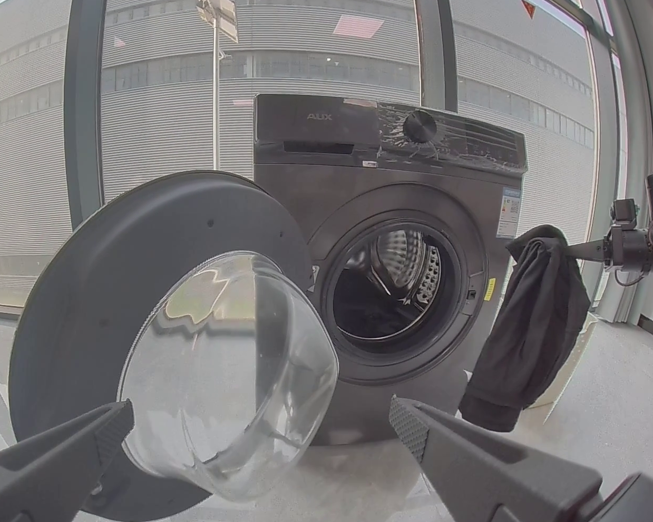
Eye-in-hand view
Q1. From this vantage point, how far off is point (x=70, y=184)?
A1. roughly 0.771 m

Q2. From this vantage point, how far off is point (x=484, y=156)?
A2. roughly 0.519 m

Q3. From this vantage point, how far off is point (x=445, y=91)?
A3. roughly 0.987 m

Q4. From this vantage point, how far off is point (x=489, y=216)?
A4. roughly 0.570 m

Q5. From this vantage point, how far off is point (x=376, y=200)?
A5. roughly 0.510 m

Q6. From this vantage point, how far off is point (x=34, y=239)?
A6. roughly 0.836 m

